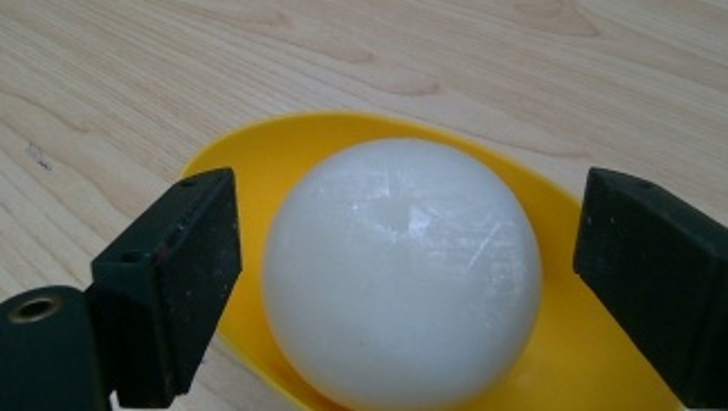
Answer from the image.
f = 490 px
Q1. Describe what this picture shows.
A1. A white ball-like object sits in a yellow dish on a light wood-grain surface, with the dark jaws of a gripper on either side.

Q2. Is the camera more than 3cm away from the point at [171, 340]?
A2. Yes.

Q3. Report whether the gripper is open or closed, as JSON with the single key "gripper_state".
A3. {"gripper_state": "open"}

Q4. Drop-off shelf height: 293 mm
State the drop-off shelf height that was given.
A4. The drop-off shelf height is 293 mm.

Q5. Find the distance between the shallow yellow bowl at [275, 153] and the camera.
A5. 14.2cm.

